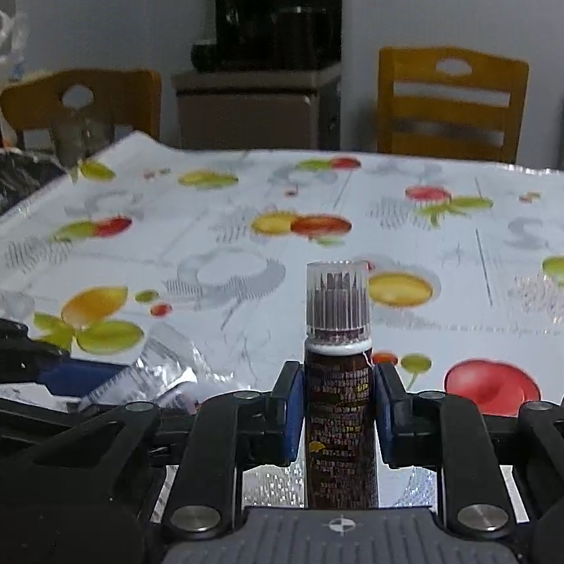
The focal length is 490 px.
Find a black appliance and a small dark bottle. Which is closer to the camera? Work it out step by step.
Black appliance: at (278, 17), depth ≈ 129.5 cm
Small dark bottle: at (339, 370), depth ≈ 11.9 cm
Comparison: 11.9 < 129.5
Closer to the camera: small dark bottle
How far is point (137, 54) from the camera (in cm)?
153.5
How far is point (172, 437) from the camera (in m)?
0.083
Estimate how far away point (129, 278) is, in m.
0.400
